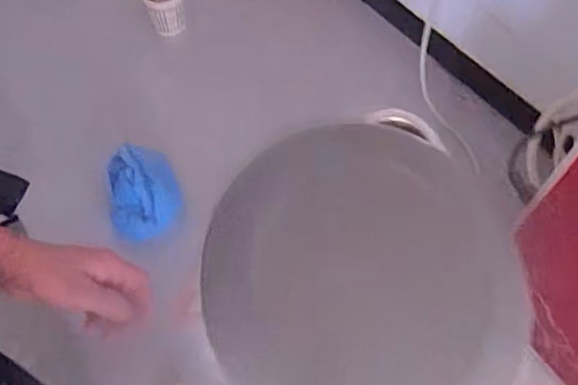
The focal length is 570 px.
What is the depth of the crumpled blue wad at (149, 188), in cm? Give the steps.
Edges: (142, 146), (142, 244)
Real size ≈ 11.7 cm
Apparent size = 244 - 146 = 98 px
Distance from the camera = focal length * real size / apparent size = 570 * 11.7 / 98 = 68.1 cm
